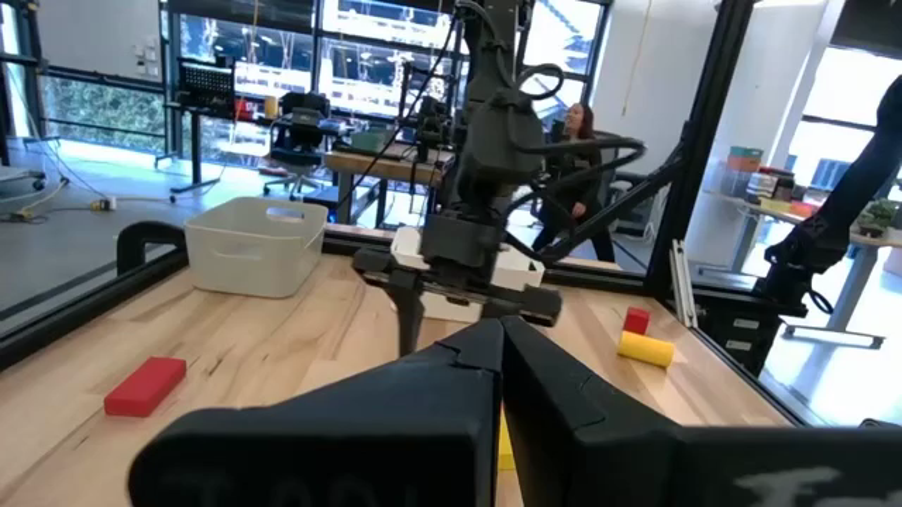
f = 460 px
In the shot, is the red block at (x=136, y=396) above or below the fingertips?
below
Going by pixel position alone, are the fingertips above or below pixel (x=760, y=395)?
above
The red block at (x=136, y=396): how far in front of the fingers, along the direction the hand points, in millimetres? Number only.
195
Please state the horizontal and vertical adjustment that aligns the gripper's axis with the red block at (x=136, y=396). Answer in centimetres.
25.9 left; 16.5 down
